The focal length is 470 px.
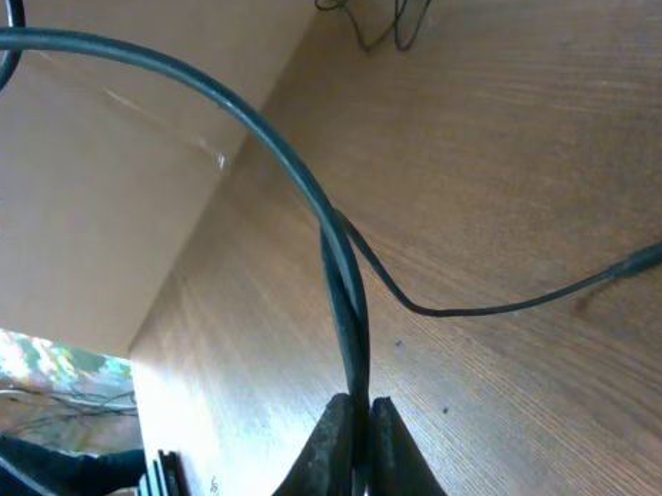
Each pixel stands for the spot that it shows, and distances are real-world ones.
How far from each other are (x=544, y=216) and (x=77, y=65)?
0.70 m

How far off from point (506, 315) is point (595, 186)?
9.6 cm

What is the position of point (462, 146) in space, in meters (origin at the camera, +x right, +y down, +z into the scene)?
(0.111, -0.085, 0.382)

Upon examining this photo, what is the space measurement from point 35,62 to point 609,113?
0.74m

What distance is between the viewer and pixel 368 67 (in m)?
0.58

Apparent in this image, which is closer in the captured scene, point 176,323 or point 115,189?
point 176,323

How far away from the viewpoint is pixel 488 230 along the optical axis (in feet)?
1.07

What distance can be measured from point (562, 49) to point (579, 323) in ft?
0.71

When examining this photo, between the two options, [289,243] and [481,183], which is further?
[289,243]

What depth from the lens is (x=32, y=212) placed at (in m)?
0.75

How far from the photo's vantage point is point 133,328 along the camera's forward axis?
0.87 m

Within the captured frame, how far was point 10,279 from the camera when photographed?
76.5 cm

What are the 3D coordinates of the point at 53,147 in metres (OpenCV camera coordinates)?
(-0.415, -0.151, 0.729)

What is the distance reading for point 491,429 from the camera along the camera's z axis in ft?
0.87

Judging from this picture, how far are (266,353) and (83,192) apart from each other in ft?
1.53

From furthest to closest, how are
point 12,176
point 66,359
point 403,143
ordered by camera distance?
point 66,359 > point 12,176 > point 403,143

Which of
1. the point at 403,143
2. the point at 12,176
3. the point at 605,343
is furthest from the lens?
the point at 12,176

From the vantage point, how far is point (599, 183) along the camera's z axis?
0.27 m

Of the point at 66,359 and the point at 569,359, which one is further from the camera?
the point at 66,359

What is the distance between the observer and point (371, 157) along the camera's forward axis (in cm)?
48.9

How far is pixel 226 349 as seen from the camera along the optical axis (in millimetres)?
570

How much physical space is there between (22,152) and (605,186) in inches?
30.29

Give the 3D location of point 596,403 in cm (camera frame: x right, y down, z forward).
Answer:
(13.6, 8.0, 22.5)
